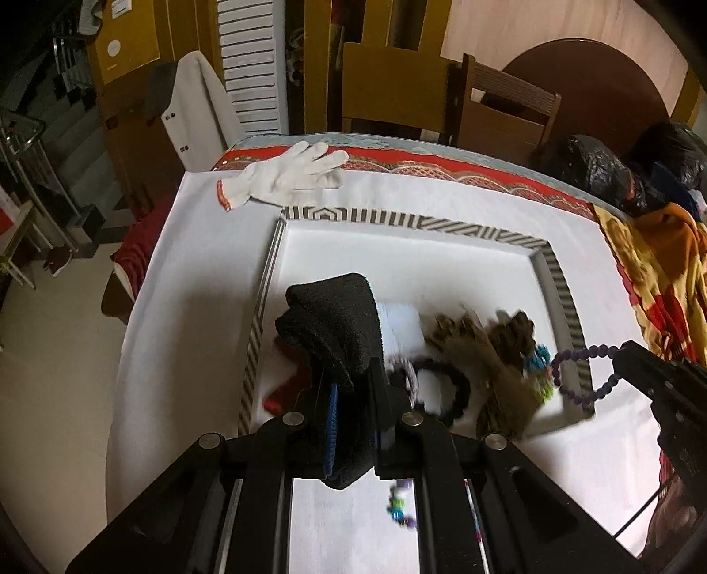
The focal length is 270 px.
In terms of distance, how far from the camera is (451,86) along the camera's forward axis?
1.985 feet

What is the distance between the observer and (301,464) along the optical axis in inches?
2.60

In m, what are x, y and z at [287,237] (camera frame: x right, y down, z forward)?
(-0.073, -0.064, 0.287)

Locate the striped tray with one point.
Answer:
[561,282]

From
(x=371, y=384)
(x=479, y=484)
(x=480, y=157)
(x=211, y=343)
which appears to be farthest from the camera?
(x=480, y=157)

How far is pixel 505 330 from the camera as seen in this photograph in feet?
0.776

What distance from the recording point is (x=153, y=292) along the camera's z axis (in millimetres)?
249

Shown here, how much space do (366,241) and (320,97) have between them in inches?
29.82

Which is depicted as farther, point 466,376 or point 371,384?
point 466,376

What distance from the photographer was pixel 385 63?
575mm

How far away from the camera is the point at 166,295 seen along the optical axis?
9.69 inches

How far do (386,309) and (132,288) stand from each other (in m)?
0.766

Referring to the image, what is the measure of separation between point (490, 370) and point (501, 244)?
0.553ft

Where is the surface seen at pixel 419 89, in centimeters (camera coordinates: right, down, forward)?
(19.9, -63.1, 63.6)

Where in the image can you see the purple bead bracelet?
(579, 375)

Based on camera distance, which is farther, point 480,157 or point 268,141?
point 480,157

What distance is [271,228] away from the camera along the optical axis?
0.300 meters

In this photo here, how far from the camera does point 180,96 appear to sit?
0.496 meters

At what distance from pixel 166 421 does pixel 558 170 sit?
1099 mm

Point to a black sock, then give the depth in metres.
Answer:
(336, 322), 0.111 metres
